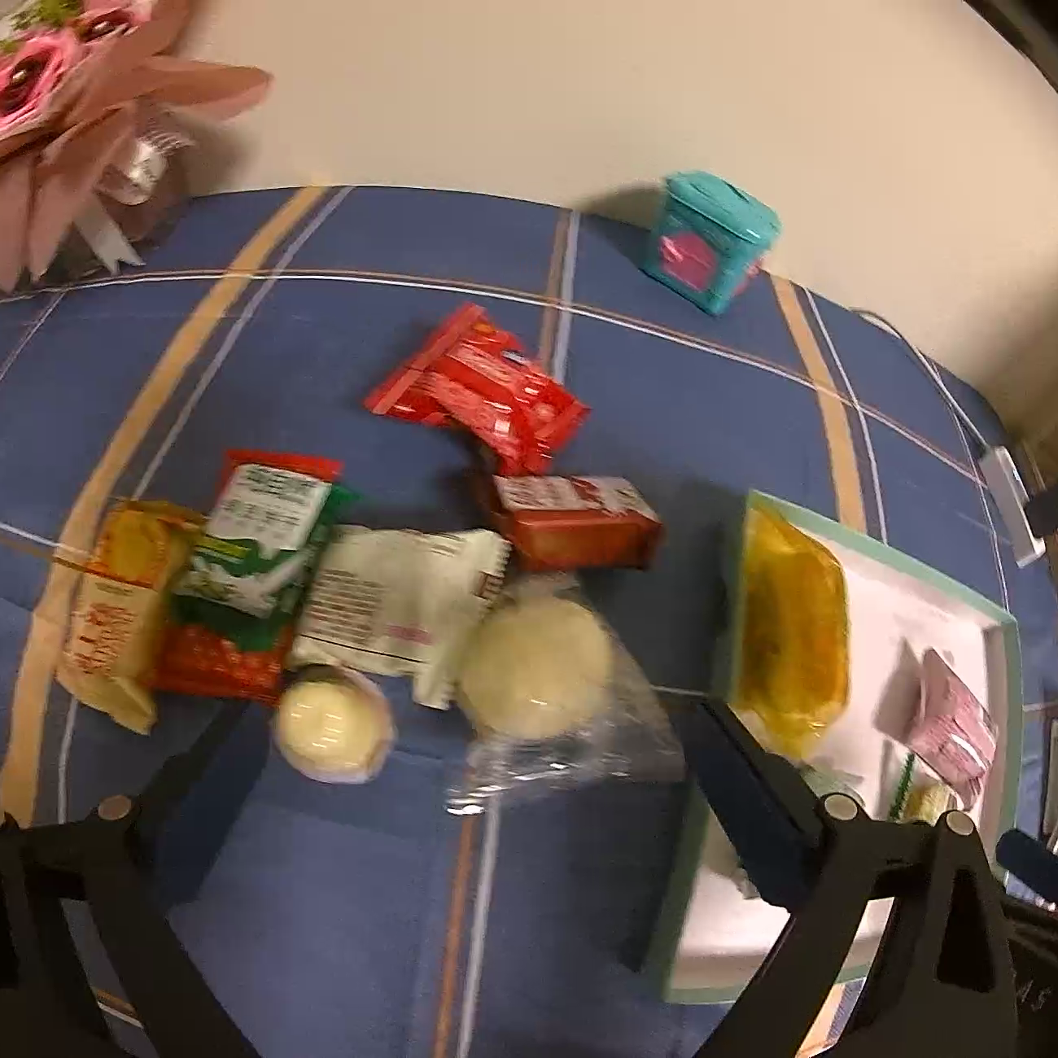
Question: Roughly how long would you say the red box at (x=574, y=522) is?
Answer: 68 mm.

Question: What's the distance to the small round cake from the camera position?
Answer: 159 mm.

Question: I'm trying to tell which is farther from the camera, the white packet or the teal box at (x=708, y=241).
Answer: The teal box.

